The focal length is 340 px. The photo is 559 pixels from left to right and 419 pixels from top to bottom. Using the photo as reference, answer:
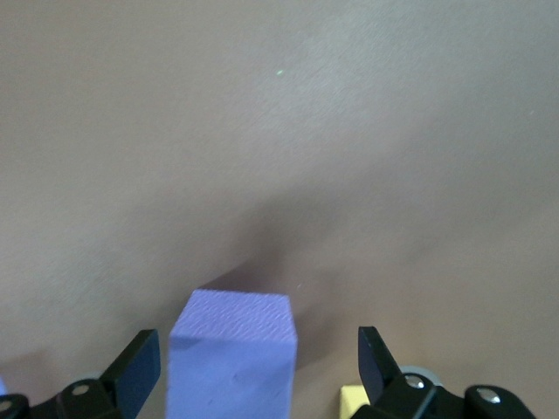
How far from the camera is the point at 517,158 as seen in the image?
0.697 ft

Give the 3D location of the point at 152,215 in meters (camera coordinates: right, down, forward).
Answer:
(-0.079, 0.003, 0.206)

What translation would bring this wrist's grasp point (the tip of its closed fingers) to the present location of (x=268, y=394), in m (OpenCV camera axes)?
(0.004, 0.030, 0.001)

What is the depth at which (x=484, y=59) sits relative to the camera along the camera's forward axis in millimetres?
203

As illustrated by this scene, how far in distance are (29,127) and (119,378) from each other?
0.532 ft

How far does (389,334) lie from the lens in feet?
0.74

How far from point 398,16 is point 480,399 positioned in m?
0.20

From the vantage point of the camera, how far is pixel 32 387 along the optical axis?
21.7cm

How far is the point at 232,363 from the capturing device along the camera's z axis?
0.534ft

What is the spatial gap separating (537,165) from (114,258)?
0.27 metres

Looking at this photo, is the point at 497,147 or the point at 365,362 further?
the point at 497,147

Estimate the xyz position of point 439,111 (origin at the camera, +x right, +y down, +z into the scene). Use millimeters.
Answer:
(97, -61, 206)

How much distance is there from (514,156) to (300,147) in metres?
0.14

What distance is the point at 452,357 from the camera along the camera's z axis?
22.9 centimetres

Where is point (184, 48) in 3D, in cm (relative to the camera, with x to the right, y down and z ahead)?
(-5.6, -9.4, 19.3)

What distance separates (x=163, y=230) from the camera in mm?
207

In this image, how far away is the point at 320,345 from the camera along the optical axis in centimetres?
22.3

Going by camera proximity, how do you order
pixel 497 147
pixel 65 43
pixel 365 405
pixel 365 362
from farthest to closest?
pixel 497 147 > pixel 65 43 > pixel 365 362 > pixel 365 405

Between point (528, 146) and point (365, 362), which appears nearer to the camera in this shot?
point (365, 362)

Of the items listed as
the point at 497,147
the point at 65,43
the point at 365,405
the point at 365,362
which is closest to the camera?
the point at 365,405

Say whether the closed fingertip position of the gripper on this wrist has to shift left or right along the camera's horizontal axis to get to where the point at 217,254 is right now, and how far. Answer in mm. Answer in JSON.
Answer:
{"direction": "left", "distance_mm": 29}

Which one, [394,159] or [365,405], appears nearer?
[365,405]

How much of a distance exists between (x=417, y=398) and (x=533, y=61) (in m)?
0.21

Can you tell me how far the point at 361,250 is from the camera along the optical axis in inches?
8.48

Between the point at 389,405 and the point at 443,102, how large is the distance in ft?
0.59

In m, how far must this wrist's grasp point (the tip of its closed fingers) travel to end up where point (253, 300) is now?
0.04

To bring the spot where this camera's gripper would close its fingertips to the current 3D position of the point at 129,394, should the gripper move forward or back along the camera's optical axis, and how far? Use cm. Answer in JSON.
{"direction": "back", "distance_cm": 4.5}
